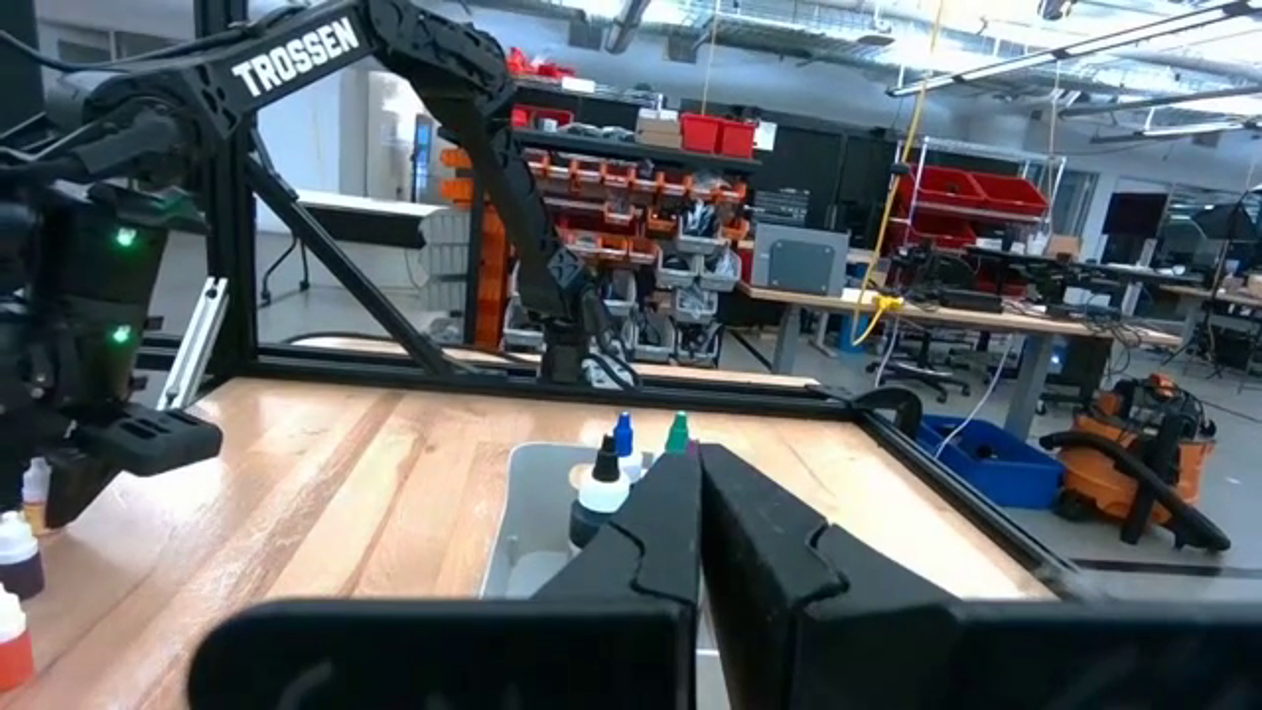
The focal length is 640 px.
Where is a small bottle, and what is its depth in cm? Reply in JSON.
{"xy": [20, 549], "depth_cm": 33.6}
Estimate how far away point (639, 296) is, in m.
2.42
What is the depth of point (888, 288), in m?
2.57
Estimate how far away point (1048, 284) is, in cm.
328.1
